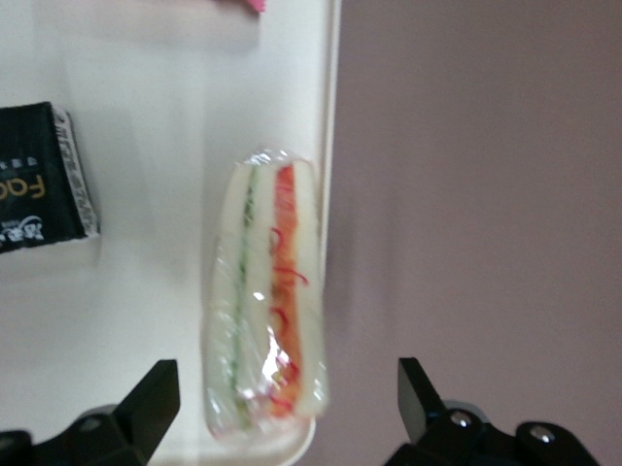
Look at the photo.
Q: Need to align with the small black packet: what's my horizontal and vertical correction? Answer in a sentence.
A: The move is 0.130 m to the left and 0.076 m up.
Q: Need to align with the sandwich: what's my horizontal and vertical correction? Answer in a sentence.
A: The move is 0.014 m to the left and 0.020 m up.
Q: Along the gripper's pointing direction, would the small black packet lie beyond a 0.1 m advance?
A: nope
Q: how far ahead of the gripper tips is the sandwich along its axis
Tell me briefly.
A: 0.020 m along the approach axis.
